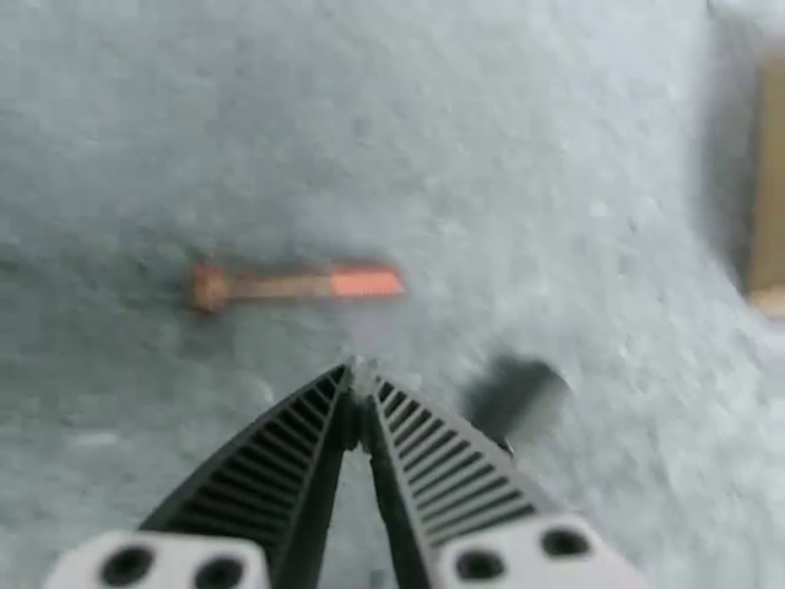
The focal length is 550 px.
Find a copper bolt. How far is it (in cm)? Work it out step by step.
Position in the image: (216, 288)
Endpoints: (191, 288), (402, 289)
Size in the image = sqrt((402 - 191)^2 + (289 - 288)^2) = 211 px
Actual size ≈ 7.2 cm
Distance = focal length * actual size / size in the image = 550 * 7.2 / 211 = 18.8 cm
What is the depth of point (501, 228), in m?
0.225
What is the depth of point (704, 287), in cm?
24.4
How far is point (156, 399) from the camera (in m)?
0.172
